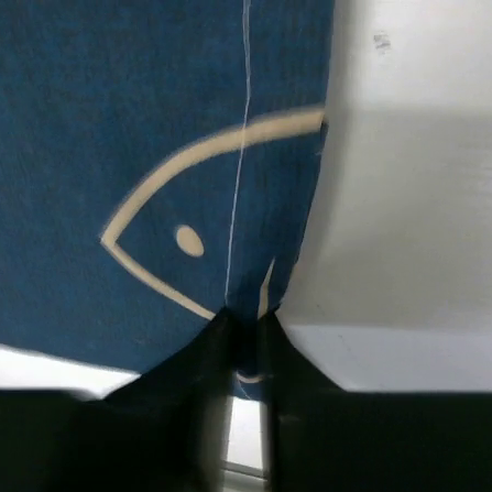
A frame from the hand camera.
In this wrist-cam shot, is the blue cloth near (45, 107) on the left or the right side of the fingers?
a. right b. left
b.
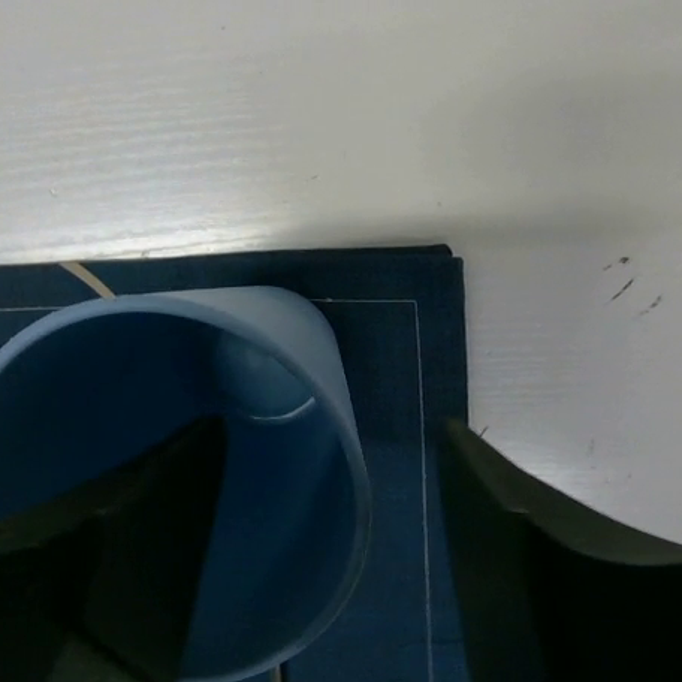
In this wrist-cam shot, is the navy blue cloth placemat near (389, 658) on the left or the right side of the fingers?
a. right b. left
a.
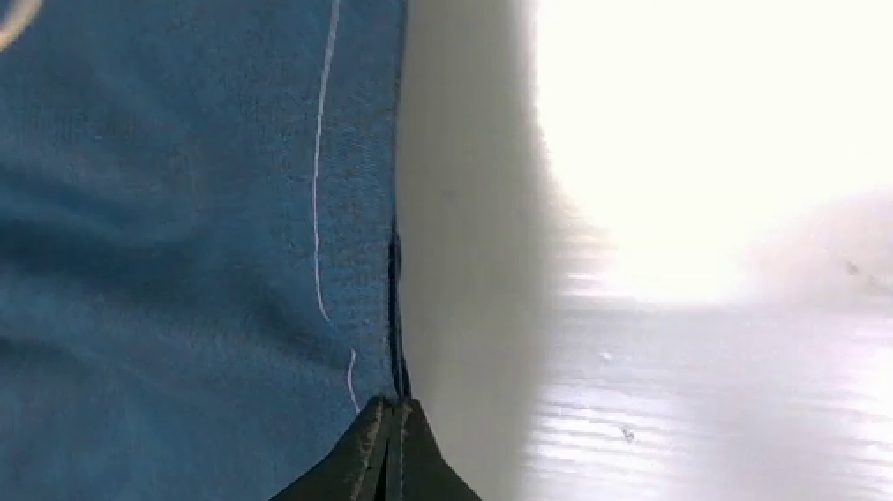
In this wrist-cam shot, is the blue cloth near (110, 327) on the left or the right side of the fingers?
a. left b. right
a.
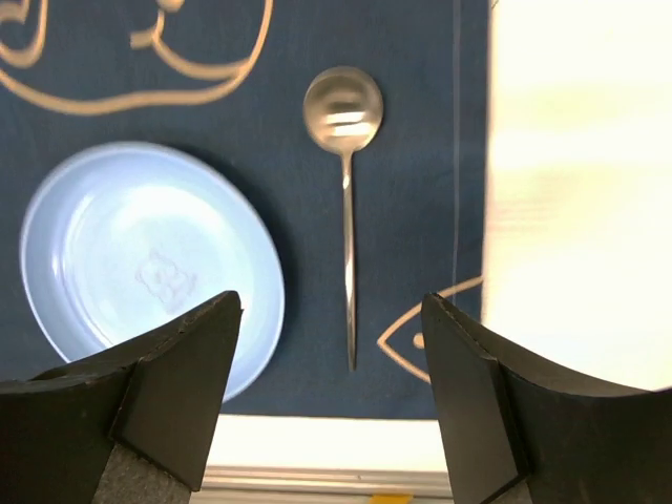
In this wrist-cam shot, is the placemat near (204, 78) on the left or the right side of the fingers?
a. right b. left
b.
